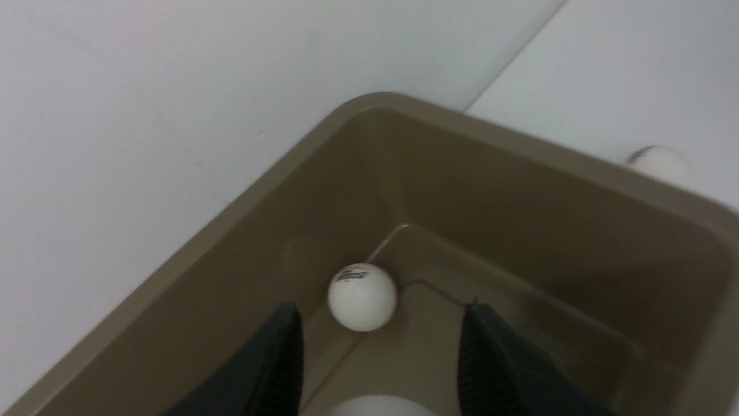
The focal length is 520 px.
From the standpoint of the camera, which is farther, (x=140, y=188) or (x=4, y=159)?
(x=140, y=188)

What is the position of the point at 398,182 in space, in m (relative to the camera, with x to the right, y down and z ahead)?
(0.018, -0.016, 0.326)

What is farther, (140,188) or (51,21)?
(140,188)

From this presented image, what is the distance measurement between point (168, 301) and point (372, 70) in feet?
0.626

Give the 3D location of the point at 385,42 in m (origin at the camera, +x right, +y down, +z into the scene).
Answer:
(0.010, -0.109, 0.344)

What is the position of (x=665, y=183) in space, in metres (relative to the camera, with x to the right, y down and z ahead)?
(0.123, -0.010, 0.218)

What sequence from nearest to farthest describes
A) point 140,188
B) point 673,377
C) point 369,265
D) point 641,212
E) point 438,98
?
point 673,377 < point 641,212 < point 140,188 < point 369,265 < point 438,98

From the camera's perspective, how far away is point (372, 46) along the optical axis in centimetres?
33.7

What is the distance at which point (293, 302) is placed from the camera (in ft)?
1.026

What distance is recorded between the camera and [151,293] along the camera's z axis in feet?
0.822

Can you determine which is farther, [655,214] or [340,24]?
[340,24]

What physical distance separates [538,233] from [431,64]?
0.174 meters

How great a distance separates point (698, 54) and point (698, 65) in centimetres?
1.4

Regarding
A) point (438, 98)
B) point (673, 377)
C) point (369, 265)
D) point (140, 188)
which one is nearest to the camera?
point (673, 377)

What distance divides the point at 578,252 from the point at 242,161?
7.20 inches

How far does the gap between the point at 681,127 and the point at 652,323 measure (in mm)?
181

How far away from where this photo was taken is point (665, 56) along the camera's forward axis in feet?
1.344

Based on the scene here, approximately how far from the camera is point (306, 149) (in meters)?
0.291

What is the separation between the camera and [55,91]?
217mm

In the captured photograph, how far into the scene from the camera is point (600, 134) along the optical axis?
1.226ft

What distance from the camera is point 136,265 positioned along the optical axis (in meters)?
0.267

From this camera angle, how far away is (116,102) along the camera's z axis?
0.236m

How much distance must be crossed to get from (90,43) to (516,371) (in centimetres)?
21.7
